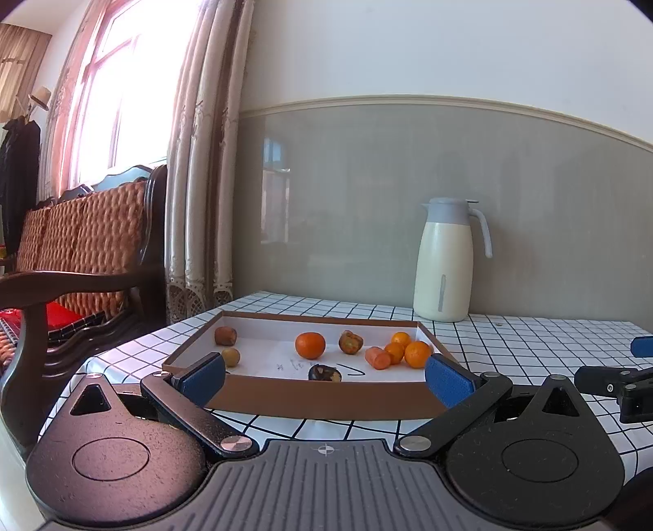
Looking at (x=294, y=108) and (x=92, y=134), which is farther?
(x=92, y=134)

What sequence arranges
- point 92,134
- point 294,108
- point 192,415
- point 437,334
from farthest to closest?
point 92,134 > point 294,108 > point 437,334 > point 192,415

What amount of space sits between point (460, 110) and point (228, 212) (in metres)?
0.692

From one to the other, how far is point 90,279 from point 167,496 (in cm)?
75.3

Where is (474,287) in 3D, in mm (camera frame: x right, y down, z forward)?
(373, 14, 707)

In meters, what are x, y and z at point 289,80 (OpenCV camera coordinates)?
(-0.113, -0.614, 0.781)

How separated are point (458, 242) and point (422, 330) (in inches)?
10.04

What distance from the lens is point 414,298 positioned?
68.8cm

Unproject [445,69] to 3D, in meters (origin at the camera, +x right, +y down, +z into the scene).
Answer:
(0.328, -0.589, 0.647)

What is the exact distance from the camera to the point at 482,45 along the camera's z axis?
597 millimetres

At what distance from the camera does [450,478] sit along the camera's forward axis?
0.157ft

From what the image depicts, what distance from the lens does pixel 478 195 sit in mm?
675

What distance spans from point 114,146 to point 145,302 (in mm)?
995

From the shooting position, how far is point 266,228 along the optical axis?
0.851m

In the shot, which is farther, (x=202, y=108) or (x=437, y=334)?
(x=202, y=108)

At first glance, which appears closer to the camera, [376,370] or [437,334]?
[376,370]

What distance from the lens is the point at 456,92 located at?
65.0cm

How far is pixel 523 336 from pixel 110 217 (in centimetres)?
125.1

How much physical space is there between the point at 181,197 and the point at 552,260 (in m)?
1.006

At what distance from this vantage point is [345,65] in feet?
2.383

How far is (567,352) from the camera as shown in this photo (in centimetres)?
43.0

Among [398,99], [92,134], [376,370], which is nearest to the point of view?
[376,370]

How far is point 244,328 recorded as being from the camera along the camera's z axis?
0.482 m
